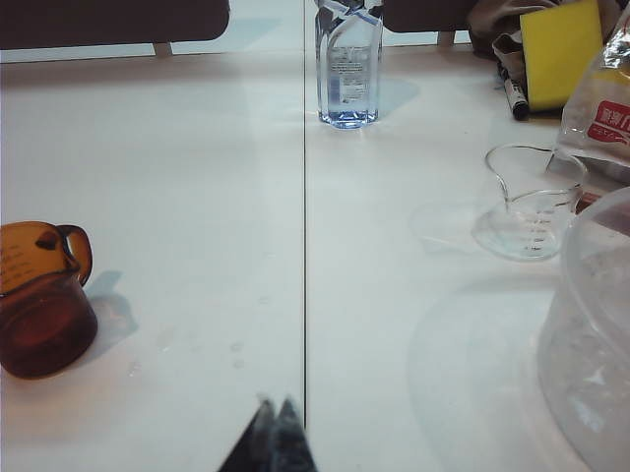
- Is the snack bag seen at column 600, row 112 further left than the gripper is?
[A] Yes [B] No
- B
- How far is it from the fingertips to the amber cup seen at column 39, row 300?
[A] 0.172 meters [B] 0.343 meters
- A
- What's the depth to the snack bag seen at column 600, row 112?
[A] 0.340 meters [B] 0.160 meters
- A
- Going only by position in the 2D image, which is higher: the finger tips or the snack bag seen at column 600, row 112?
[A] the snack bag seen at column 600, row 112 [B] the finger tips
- A
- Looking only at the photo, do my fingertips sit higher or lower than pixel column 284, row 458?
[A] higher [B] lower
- A
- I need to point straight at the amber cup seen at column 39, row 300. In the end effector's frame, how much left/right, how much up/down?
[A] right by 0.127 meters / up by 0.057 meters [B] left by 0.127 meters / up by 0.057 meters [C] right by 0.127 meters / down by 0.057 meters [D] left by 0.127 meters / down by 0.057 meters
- D
